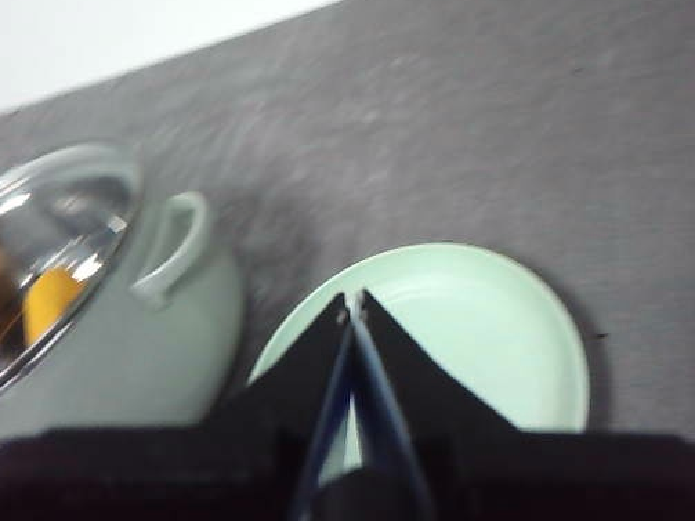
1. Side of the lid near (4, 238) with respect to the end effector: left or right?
left
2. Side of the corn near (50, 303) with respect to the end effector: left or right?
left
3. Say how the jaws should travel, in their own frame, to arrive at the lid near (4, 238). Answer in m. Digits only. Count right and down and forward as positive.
(-0.262, 0.134, 0.311)
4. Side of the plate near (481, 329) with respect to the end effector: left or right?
right
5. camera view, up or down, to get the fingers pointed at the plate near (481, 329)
down
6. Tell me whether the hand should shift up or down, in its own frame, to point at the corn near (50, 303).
down
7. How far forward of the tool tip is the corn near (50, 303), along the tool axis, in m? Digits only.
0.259
